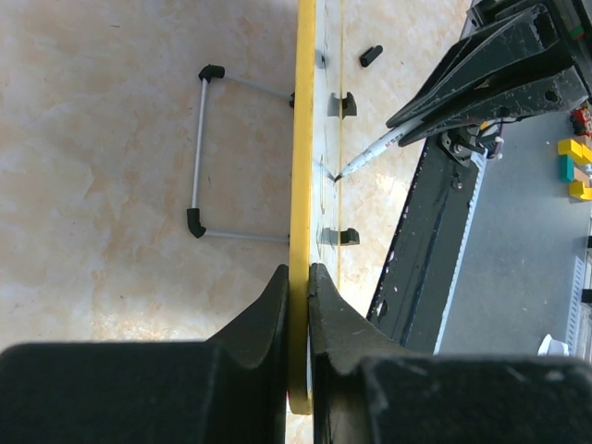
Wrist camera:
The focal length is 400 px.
Query: Find the depth of the surface at 8,237. In inches, please.
Result: The depth is 10.6 inches.
Query: From the camera, how far is the surface at 77,287? In inches, please.
Result: Close to 11.4 inches.
Query: Tell me how far into the scene the surface at 42,160 sits, measured from the camera. In inches, please.
Result: Maybe 11.2 inches.
Query: Say the depth of the surface at 531,103. In inches, please.
Result: 8.9 inches, roughly.
